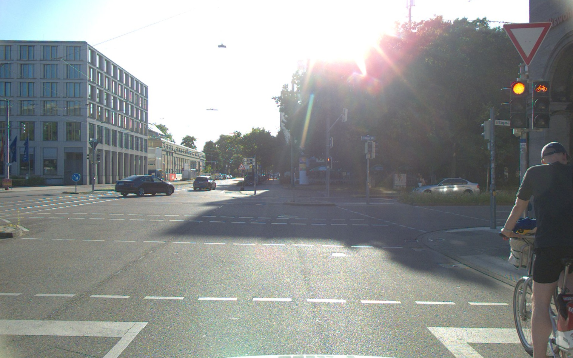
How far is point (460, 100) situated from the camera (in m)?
49.2

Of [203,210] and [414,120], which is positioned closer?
[203,210]

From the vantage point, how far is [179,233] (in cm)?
1298

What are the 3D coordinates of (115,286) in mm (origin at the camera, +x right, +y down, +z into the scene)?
(-2487, 1488, 6816)

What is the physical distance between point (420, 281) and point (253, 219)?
1047 centimetres

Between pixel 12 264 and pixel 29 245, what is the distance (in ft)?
7.35

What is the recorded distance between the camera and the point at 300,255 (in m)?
9.73

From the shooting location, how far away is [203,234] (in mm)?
12959

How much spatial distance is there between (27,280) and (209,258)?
3108 millimetres

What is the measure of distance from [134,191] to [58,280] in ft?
90.3

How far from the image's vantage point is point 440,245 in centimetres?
1154

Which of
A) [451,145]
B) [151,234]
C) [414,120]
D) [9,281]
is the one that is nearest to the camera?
[9,281]

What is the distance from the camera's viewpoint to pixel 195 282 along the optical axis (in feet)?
23.6

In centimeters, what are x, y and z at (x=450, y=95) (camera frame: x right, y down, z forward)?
(1393, -673, 4215)

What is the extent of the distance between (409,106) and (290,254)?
34.1 metres

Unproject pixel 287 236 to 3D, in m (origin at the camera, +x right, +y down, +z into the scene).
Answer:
(-0.10, 1.53, 12.84)

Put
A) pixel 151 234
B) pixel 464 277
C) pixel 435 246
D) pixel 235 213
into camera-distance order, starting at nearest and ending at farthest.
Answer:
pixel 464 277 → pixel 435 246 → pixel 151 234 → pixel 235 213

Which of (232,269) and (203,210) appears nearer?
(232,269)

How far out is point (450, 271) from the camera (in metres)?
8.47

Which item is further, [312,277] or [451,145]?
[451,145]

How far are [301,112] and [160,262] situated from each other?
40.8 meters

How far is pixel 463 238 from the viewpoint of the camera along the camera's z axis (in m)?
12.2

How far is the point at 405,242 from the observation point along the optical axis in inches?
477
